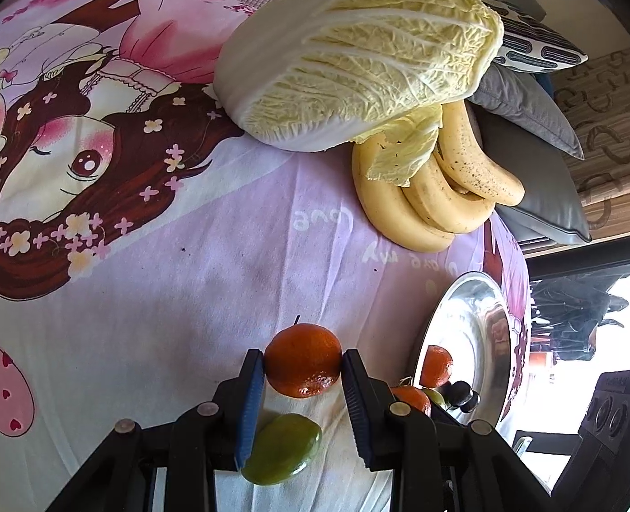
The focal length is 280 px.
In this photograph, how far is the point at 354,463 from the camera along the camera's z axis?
0.572 ft

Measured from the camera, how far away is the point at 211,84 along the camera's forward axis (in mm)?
184

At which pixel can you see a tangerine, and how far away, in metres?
(303,359), 0.113 metres

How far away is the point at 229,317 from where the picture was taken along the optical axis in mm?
154

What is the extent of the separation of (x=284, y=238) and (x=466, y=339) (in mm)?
256

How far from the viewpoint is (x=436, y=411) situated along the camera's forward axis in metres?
0.152

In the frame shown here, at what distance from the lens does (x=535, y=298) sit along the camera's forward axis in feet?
3.220

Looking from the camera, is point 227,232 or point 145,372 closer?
point 145,372

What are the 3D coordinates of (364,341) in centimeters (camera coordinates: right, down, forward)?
(3.9, 6.5, 20.5)

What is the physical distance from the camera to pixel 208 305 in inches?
5.85

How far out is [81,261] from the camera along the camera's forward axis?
0.112 meters

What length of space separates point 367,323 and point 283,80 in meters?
0.177

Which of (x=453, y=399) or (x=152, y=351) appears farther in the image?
(x=453, y=399)

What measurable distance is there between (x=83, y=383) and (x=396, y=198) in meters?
0.248

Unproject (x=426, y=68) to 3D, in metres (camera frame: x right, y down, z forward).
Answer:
(0.049, -0.083, 0.094)

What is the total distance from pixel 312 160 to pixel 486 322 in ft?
0.968

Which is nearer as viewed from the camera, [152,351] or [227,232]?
[152,351]

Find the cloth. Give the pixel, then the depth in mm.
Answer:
(193,319), 142 mm

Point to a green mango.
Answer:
(282, 448)

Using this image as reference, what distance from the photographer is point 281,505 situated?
0.135 metres
